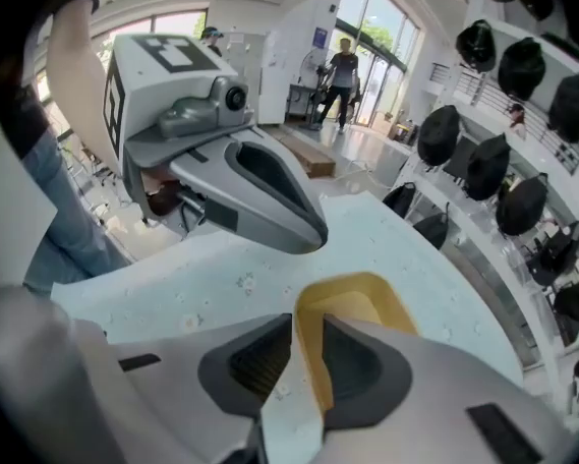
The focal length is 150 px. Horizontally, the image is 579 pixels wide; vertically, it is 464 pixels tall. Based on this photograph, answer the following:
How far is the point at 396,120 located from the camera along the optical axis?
392.7 centimetres

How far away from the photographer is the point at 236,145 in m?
0.123

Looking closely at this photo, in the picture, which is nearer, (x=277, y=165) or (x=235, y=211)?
(x=235, y=211)

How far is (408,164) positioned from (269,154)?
715mm

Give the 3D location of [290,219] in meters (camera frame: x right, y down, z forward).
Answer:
(0.001, -0.009, 0.113)

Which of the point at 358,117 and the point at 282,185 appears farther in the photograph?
the point at 358,117

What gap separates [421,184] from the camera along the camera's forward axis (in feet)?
1.705

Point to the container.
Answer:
(360, 305)

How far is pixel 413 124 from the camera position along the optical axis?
3827 millimetres

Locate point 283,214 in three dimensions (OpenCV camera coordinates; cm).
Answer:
(-0.5, -1.3, 11.2)

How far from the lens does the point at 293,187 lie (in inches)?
5.15

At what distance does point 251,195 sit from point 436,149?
658mm

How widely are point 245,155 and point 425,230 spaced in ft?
2.233

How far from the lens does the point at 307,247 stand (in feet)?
0.379

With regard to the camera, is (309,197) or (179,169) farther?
(309,197)

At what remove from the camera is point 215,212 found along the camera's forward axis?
0.110m

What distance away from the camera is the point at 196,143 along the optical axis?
4.25 inches

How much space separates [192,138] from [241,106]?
5.5cm
